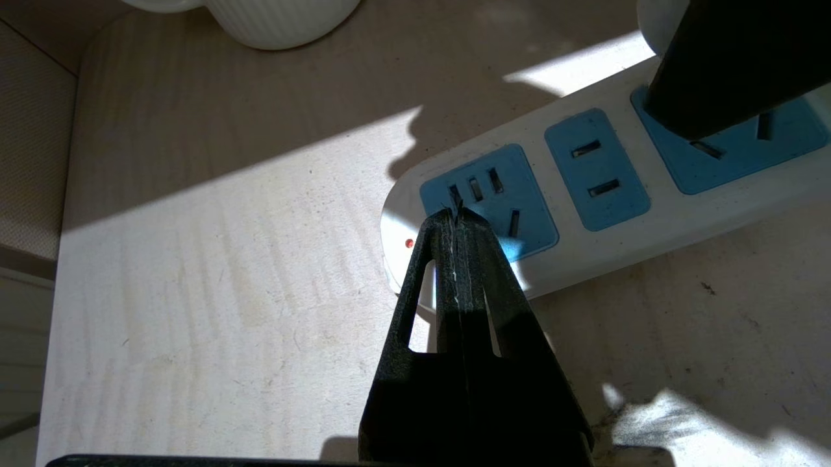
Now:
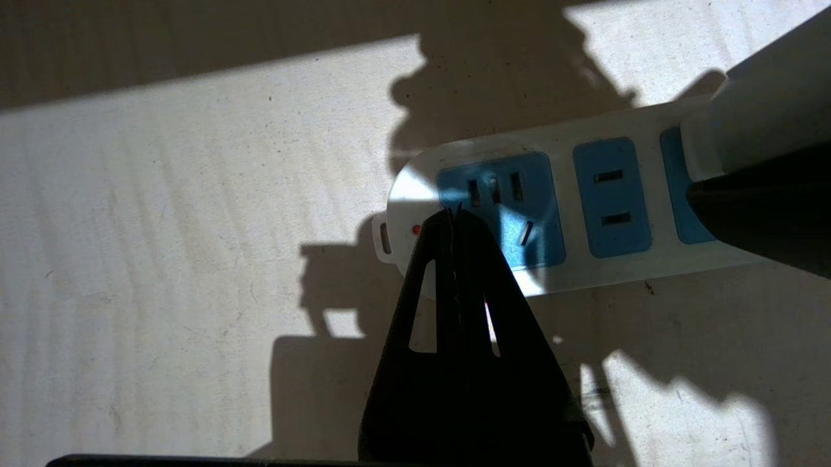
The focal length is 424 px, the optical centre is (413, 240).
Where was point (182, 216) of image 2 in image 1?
[236, 278]
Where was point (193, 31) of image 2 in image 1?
[252, 134]
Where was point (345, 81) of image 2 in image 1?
[372, 147]
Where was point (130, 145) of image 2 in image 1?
[199, 226]
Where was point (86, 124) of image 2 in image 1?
[168, 215]
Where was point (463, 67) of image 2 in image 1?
[473, 118]
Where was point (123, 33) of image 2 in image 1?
[201, 145]
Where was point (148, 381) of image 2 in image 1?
[197, 439]
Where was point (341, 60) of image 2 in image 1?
[368, 132]
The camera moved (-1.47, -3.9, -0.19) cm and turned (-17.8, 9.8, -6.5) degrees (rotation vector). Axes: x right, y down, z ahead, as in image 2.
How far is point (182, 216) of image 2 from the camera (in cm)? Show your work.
Same point in image 1: (236, 278)
Lens distortion: small
With the camera's turn undone = (236, 278) rotated by (17.8, -9.8, 6.5) degrees = (140, 114)
Parallax in y = 114 - 216 = -102 px
Pixels from centre = 114 - 240 = -126 px
Depth = (focal length * move down - pixels from centre * move ahead) / parallax = (424 * (-3.9) - (-126) * (-0.19)) / (-102) = (-1653.6 - 23.94) / (-102) = -1677.54 / (-102) = 16.4 cm
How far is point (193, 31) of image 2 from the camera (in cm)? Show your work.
Same point in image 1: (252, 134)
Lens distortion: small
With the camera's turn undone = (252, 134) rotated by (17.8, -9.8, 6.5) degrees = (153, -71)
Parallax in y = -71 - 31 = -102 px
Pixels from centre = -71 - 240 = -311 px
Depth = (focal length * move down - pixels from centre * move ahead) / parallax = (424 * (-3.9) - (-311) * (-0.19)) / (-102) = (-1653.6 - 59.09) / (-102) = -1712.69 / (-102) = 16.8 cm
